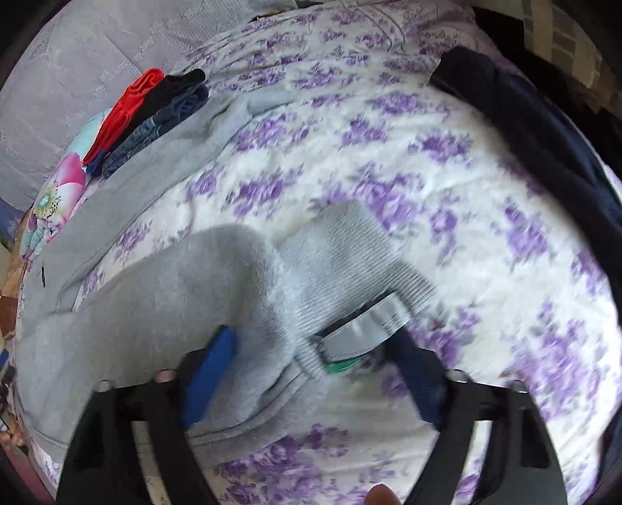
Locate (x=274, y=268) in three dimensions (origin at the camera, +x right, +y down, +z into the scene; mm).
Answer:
(-20, 2, 125)

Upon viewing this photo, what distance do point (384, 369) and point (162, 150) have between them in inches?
14.61

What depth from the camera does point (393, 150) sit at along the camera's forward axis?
17.1cm

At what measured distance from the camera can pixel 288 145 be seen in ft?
0.663

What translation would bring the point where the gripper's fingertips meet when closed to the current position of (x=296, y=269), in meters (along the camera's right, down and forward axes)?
(-0.010, -0.034, 0.001)

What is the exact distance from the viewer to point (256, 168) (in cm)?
19.6

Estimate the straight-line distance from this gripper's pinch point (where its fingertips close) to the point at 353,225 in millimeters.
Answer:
63

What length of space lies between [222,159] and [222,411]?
22.5 cm

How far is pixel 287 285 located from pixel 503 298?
0.393 ft

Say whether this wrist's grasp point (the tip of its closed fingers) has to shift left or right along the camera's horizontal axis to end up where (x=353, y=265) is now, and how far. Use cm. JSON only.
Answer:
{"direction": "right", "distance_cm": 2.1}

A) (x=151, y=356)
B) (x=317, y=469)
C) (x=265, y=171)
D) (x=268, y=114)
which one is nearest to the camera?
(x=317, y=469)

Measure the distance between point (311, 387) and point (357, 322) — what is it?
0.127 ft

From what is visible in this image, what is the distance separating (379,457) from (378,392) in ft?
0.109

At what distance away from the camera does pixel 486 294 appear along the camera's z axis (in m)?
0.103

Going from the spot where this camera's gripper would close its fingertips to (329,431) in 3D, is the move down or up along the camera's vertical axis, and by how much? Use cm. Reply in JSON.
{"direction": "down", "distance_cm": 4.2}

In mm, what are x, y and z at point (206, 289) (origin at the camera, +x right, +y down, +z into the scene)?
(-63, 15, 134)

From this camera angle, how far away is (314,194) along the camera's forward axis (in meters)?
0.164

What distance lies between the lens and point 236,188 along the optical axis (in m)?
0.188

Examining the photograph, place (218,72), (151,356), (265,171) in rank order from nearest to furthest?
(151,356)
(265,171)
(218,72)

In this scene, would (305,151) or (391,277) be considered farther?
(305,151)

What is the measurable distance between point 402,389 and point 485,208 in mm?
125

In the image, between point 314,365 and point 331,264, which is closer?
point 314,365

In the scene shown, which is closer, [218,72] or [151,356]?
[151,356]

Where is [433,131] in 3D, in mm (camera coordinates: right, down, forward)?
(110, -121, 173)

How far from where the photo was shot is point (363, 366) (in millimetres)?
106

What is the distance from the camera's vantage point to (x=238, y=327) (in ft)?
0.392

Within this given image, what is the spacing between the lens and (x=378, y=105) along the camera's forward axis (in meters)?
0.211
